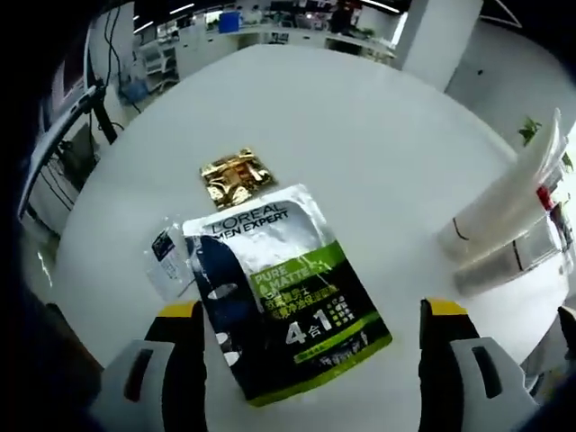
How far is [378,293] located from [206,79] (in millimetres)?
534

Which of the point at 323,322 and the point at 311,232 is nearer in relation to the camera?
the point at 323,322

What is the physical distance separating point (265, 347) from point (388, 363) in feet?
0.316

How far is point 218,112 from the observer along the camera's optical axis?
237 mm

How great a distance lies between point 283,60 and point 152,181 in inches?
20.68

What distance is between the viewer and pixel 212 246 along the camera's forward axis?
140mm

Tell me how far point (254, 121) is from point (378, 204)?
0.630 feet

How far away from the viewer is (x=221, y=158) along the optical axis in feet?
0.615

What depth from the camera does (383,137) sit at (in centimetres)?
25.1

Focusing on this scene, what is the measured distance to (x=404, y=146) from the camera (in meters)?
0.250

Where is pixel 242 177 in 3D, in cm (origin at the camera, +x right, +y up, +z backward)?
(-6.4, 4.4, -17.7)

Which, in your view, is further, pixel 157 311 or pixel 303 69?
pixel 303 69

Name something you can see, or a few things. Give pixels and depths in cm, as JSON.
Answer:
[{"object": "table", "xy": [360, 135], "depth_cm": 24.1}, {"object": "flat sachet", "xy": [283, 288], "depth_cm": 13.2}]

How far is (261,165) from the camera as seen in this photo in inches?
7.42

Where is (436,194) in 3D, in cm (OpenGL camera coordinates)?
(16.9, 3.6, -20.8)

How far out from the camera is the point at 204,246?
0.139 metres

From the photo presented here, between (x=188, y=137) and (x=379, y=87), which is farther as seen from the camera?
(x=379, y=87)

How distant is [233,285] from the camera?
0.127 m
